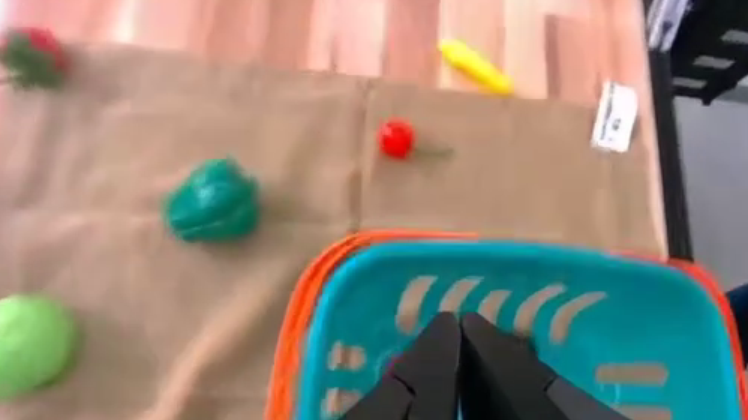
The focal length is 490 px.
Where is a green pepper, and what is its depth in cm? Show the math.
Position in the image: (213, 203)
Edge pixels: (168, 199), (257, 199)
Apparent size = 257 - 168 = 89 px
Actual size ≈ 5.1 cm
Depth = focal length · actual size / apparent size = 490 · 5.1 / 89 = 28.1 cm
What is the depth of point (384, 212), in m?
0.33
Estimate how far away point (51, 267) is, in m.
0.29
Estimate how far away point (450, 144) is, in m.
0.36
